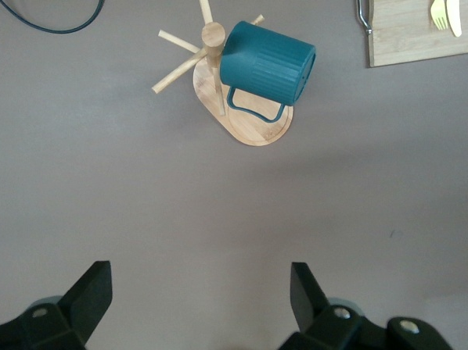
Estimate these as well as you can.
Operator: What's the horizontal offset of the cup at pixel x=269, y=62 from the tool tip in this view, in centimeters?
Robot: I'd say 6.7 cm right.
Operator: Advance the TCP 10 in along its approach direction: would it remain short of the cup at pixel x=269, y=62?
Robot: no
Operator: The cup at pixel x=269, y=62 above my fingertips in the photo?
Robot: Yes.
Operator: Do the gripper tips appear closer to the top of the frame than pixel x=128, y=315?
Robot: Yes.
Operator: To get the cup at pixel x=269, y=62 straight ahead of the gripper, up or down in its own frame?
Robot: Go up.
